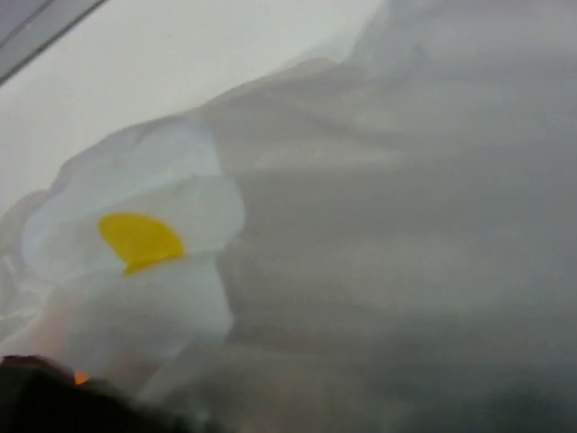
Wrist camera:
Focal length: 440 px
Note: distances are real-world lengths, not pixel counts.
The point at (316, 143) and the point at (338, 177) sit about 2 centimeters from each other.
Looking at the point at (568, 27) and the point at (316, 143), the camera sits closer to the point at (568, 27).
The point at (338, 177) appears at a camera distance of 18 centimeters.
From the lens, the point at (374, 107) is about 18 centimeters away.
Between the point at (383, 104) and the point at (515, 384), the greater distance from the camera belongs to the point at (383, 104).
Straight-line distance, the point at (498, 220) to the point at (383, 104): 6 centimeters.
